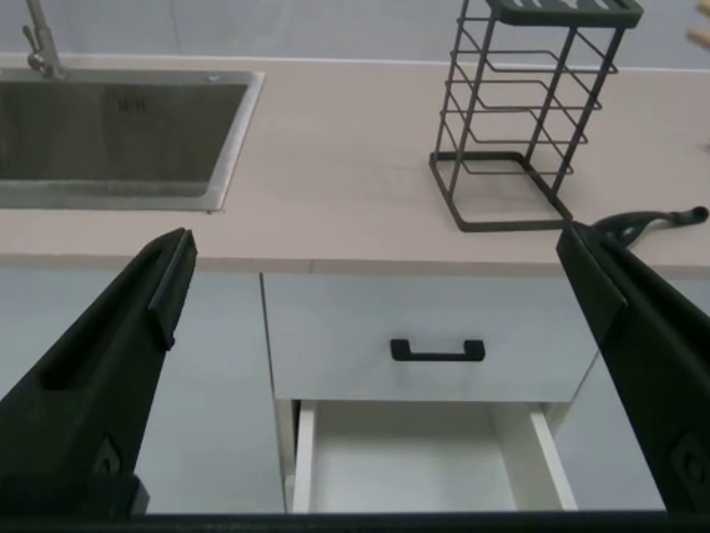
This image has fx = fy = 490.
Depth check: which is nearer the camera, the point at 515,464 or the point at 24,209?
the point at 24,209
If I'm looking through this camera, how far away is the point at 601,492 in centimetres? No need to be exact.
79 centimeters
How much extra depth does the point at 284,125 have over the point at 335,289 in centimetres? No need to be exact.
19 centimeters
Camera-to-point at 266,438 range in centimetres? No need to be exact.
63 centimeters
